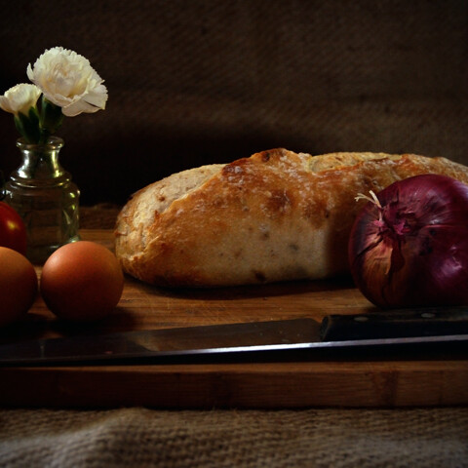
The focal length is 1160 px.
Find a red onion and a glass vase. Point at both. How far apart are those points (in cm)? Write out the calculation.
Red onion: at (425, 245), depth ≈ 60.6 cm
Glass vase: at (44, 198), depth ≈ 69.1 cm
Difference across the image ≈ 21.4 cm
Depth difference = 69.1 - 60.6 = 8.5 cm
Total distance = sqrt(difference across the image^2 + depth difference^2) = sqrt(21.4^2 + 8.5^2) = 23.0 cm
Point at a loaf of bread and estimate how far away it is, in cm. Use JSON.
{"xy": [264, 216], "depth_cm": 66.2}
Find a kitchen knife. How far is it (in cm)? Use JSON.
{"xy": [278, 335], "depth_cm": 58.8}
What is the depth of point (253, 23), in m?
0.796
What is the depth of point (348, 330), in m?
0.579
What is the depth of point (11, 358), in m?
0.562
